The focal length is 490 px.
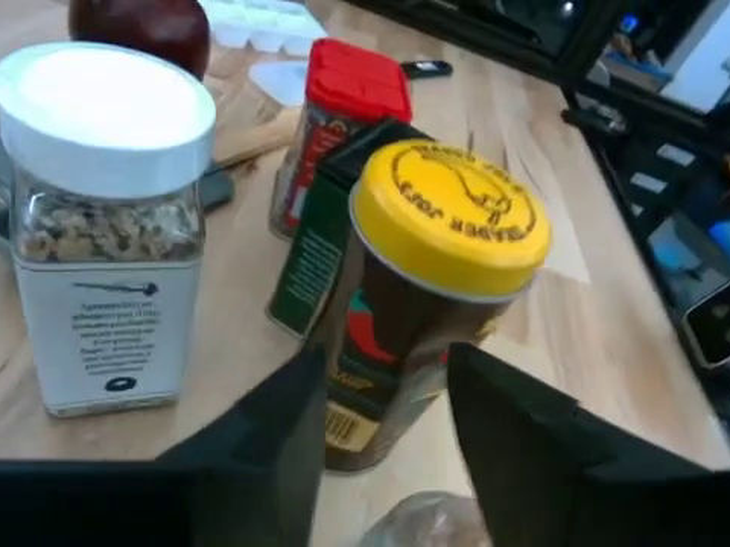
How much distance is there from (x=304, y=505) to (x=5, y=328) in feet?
0.523

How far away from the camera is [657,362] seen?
11.70 inches

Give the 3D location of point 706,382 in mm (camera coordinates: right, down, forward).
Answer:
(194, 62, 291)

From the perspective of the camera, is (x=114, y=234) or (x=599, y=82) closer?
(x=114, y=234)

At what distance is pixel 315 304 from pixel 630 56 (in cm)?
385.1

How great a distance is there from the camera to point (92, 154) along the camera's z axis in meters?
0.093

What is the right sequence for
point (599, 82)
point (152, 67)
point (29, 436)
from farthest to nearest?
point (599, 82), point (29, 436), point (152, 67)

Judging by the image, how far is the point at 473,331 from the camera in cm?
12.7

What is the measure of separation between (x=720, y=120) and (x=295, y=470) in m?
0.806

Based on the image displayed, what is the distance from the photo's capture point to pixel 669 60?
10.944 feet

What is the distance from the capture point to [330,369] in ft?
0.479

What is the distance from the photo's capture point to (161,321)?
136 mm

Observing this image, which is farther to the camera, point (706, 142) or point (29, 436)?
point (706, 142)

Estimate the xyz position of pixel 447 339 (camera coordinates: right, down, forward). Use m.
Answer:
(0.021, 0.017, 0.127)

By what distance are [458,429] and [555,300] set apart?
233mm

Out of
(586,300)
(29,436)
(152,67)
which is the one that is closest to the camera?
(152,67)

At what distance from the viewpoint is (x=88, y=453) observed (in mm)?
155

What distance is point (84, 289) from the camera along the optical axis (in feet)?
0.382

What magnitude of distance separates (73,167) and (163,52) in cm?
18.2

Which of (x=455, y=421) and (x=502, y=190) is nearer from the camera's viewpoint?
(x=455, y=421)

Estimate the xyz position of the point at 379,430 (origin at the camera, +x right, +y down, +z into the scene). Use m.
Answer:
(0.004, 0.051, 0.158)

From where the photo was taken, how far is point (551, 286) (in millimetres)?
315

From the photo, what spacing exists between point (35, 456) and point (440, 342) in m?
0.133
